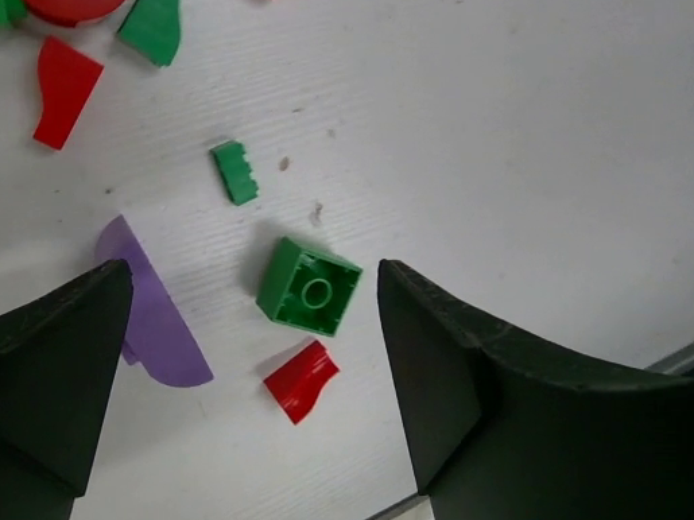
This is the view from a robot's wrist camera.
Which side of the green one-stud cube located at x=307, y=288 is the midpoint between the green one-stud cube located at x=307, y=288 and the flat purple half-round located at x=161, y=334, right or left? Left.
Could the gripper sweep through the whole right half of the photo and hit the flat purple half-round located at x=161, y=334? No.
